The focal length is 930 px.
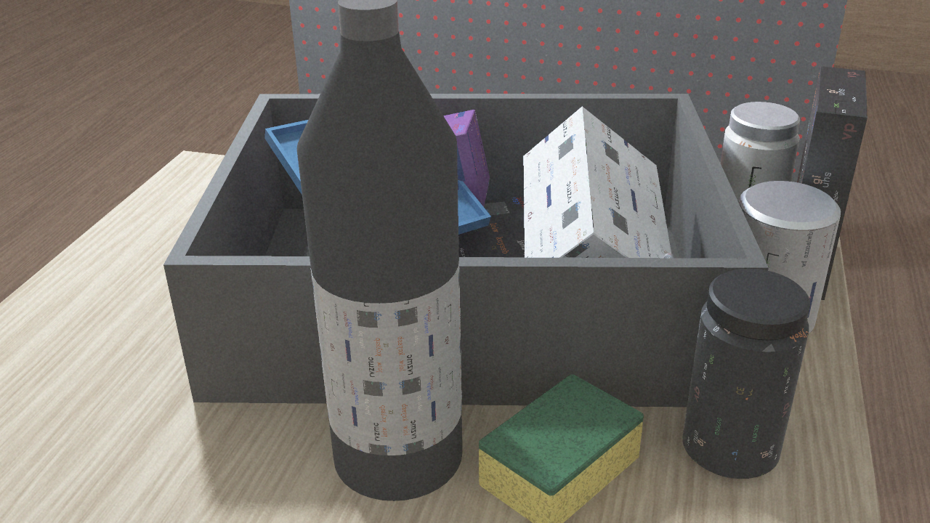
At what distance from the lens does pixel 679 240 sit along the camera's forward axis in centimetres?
84.1

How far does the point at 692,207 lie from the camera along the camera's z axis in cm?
78.7

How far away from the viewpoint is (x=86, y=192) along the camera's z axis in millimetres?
2582

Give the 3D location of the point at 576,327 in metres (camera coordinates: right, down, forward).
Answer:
(0.077, 0.046, 0.638)

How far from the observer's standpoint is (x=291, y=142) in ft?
2.473

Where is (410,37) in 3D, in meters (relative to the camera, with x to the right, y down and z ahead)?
(-0.074, -0.307, 1.272)

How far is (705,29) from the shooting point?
116.4 centimetres

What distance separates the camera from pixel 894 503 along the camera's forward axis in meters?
1.583

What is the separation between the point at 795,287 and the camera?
0.570 metres

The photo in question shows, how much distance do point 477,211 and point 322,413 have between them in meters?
0.200

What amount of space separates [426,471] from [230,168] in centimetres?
30.3

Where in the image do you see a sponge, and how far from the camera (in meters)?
(559, 450), 0.581 meters

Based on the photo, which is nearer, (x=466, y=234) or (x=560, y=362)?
(x=560, y=362)

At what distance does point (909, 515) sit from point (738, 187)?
101.1 centimetres

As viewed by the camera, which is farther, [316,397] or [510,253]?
[510,253]

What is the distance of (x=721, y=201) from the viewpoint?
68.9 centimetres

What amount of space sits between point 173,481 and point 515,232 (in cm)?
34.8

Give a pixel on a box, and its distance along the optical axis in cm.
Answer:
[591,195], 66.0 cm

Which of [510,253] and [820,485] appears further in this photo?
[510,253]
